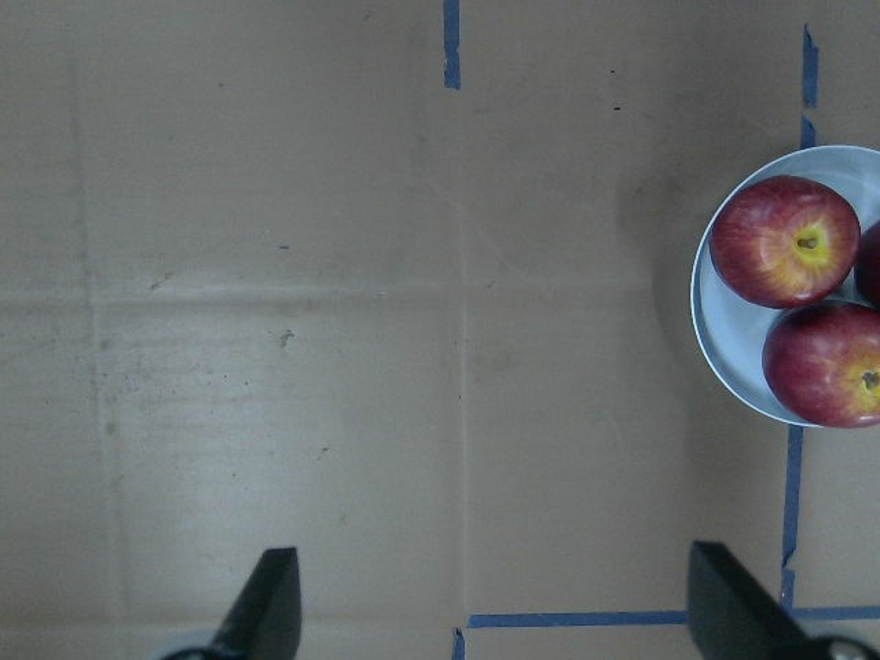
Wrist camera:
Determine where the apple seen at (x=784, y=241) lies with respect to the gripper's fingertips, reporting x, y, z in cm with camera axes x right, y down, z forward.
(18.0, -10.9, 19.8)
